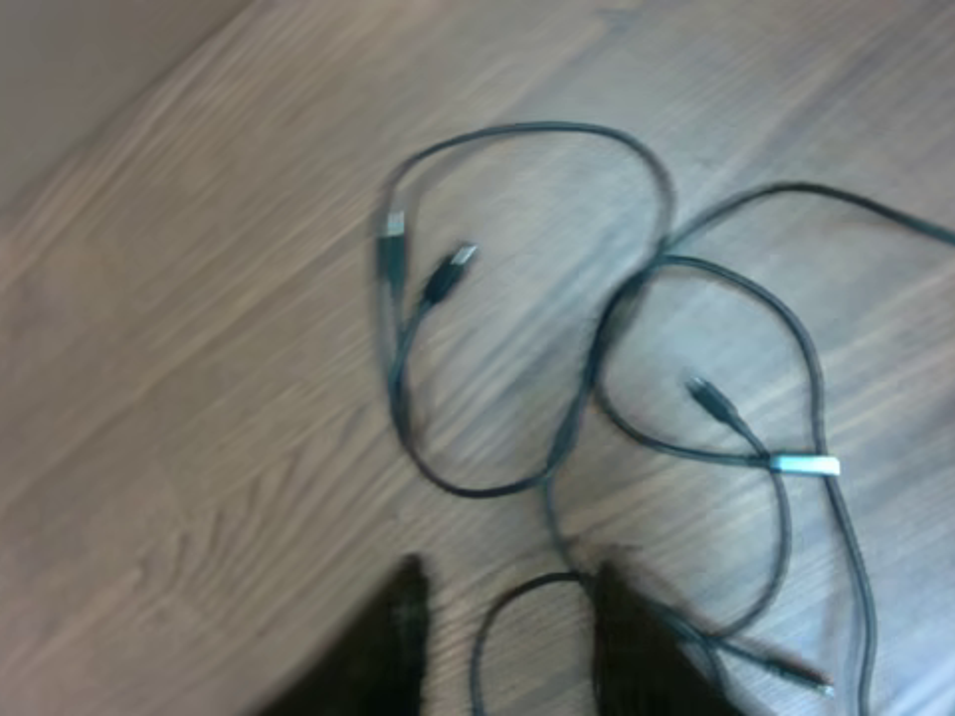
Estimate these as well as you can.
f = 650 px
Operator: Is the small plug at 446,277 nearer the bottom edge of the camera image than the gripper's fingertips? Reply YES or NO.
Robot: NO
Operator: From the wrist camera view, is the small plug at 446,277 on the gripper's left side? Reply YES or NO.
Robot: YES
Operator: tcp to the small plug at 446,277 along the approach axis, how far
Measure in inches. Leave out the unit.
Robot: 11.3
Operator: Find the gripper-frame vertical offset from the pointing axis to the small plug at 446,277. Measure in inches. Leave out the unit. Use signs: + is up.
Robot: -2.0
